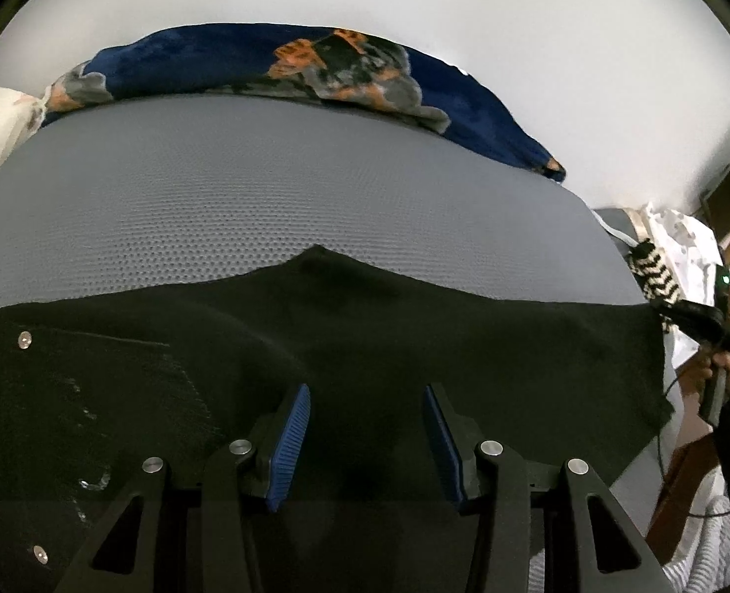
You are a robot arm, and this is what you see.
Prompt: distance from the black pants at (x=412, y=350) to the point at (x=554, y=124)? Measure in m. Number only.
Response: 0.683

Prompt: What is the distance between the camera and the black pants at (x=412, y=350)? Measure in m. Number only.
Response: 0.176

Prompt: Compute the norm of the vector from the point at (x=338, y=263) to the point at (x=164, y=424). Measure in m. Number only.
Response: 0.137

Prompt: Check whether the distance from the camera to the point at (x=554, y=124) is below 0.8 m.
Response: Yes

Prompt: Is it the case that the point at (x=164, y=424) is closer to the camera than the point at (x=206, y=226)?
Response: Yes

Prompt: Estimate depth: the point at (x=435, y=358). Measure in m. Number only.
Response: 0.178

